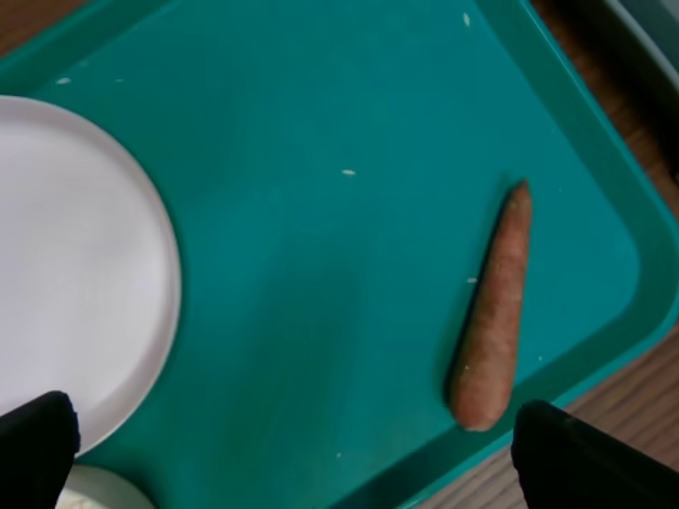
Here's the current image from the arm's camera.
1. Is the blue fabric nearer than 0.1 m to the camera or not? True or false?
The camera can't see the blue fabric from here.
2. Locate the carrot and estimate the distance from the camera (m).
(494, 318), 0.229 m
